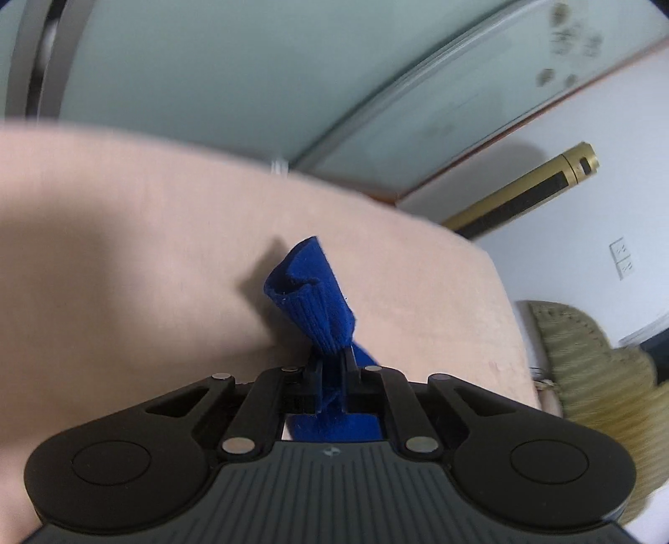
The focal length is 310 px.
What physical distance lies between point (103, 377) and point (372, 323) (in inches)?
6.60

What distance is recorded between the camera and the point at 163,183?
13.6cm

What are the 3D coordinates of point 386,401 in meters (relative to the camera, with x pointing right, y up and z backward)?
(0.015, -0.034, -0.078)

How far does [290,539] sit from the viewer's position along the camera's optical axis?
3.5cm

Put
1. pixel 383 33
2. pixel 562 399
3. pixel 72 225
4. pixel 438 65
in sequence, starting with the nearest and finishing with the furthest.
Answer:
1. pixel 72 225
2. pixel 383 33
3. pixel 438 65
4. pixel 562 399

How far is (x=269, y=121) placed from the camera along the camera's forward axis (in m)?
0.669

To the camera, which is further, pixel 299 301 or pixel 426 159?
pixel 426 159

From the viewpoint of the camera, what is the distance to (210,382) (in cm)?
8.5

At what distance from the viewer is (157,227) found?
0.126 metres

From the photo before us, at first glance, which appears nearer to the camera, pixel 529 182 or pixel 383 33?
pixel 383 33

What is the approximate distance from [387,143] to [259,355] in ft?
3.093

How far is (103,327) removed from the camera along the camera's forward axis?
93mm

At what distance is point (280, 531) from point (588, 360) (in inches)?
62.47

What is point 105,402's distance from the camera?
0.082 m

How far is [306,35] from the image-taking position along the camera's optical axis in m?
0.445

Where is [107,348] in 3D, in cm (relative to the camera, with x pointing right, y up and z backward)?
(-8.2, -2.7, -9.1)

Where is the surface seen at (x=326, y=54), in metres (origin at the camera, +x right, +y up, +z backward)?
(-0.007, 0.442, -0.509)

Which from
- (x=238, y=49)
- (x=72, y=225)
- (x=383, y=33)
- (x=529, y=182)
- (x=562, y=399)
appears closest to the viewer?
(x=72, y=225)

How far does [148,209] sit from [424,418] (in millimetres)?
139

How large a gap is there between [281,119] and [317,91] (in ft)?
0.389

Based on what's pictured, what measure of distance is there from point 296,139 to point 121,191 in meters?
0.749

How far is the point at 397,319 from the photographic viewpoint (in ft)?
0.775

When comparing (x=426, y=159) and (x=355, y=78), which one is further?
(x=426, y=159)
